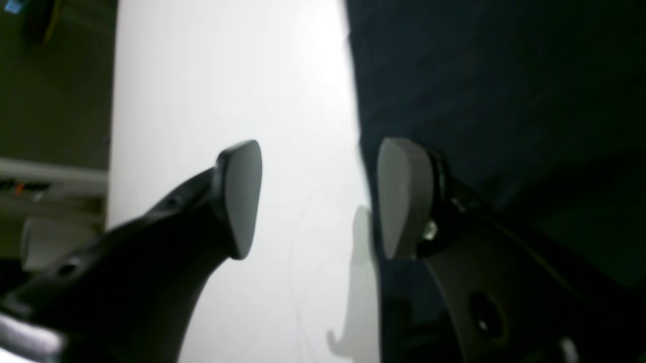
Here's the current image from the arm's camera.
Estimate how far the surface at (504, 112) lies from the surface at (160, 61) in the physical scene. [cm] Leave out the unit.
51.0
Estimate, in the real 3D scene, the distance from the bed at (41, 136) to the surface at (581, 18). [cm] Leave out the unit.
not in frame
